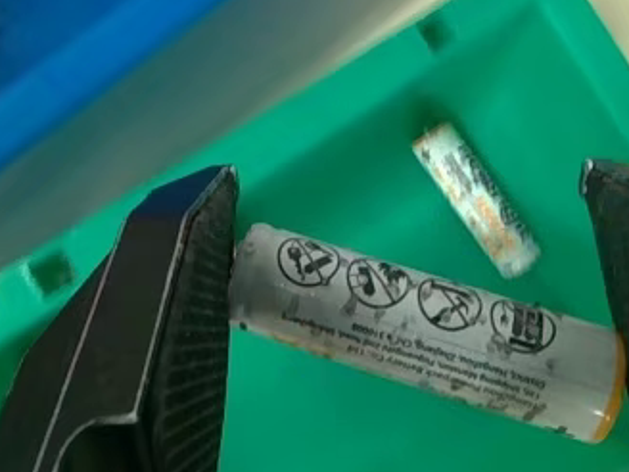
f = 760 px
- Width across the battery, please. Use millimeters. Leave out the unit.
= 14
- How long is the battery, as best you can tell (millimeters)? Leave out the unit.
= 51
- Please tell me the depth of the battery as seen from the camera. Use millimeters. Leave out the unit.
= 96
